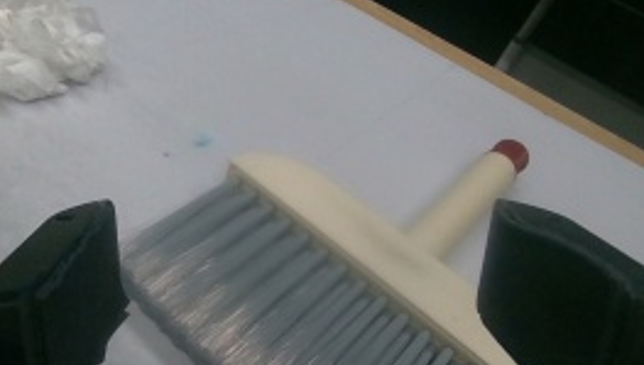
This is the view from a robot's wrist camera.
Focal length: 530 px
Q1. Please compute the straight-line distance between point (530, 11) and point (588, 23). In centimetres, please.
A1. 15.8 centimetres

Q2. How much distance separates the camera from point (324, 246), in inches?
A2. 8.5 inches

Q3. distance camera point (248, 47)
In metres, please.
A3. 0.359 metres

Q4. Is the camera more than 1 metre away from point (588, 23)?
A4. yes

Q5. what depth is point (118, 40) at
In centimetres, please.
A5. 30.9 centimetres

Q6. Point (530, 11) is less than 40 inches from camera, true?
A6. no

